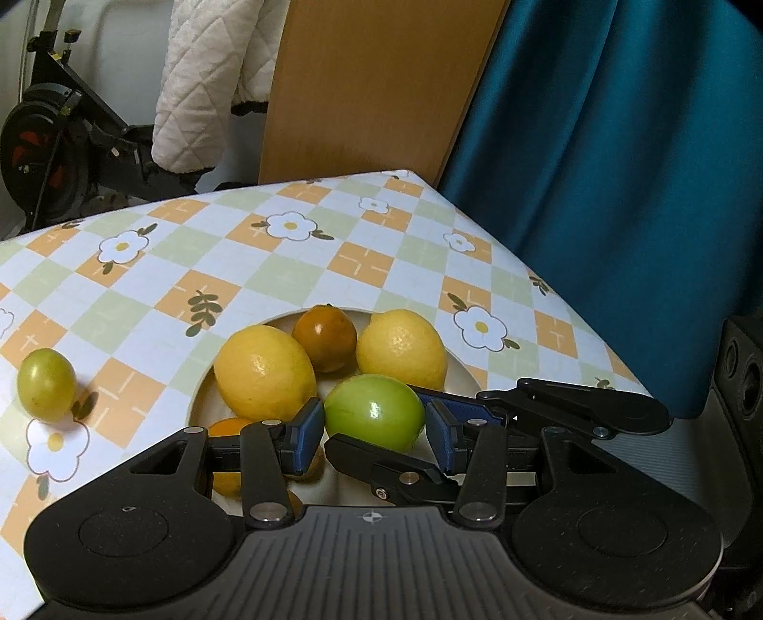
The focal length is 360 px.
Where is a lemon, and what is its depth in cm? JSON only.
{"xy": [398, 345], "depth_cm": 21.5}
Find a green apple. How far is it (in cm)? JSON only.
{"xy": [377, 409], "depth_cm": 14.9}
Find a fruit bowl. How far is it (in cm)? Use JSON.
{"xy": [332, 489], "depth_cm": 19.0}
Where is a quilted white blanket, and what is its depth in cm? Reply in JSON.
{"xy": [223, 44], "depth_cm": 45.0}
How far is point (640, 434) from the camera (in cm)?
11.6
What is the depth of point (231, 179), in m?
1.061
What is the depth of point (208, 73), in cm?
48.3
